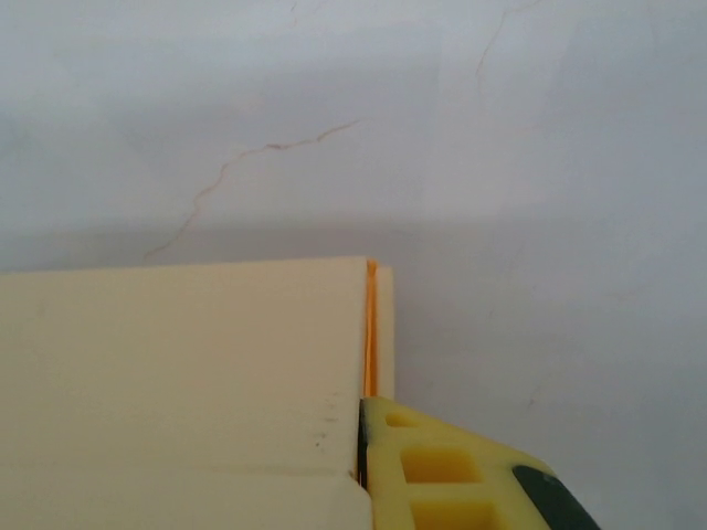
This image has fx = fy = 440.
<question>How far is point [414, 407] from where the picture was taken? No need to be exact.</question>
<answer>163 millimetres</answer>
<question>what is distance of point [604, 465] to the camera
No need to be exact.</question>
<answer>149 millimetres</answer>
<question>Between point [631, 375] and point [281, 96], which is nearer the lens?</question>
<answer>Point [631, 375]</answer>
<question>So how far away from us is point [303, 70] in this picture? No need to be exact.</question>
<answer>239 millimetres</answer>
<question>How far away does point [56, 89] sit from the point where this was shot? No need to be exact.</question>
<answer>252 millimetres</answer>
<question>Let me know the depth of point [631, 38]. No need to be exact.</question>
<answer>228 millimetres</answer>
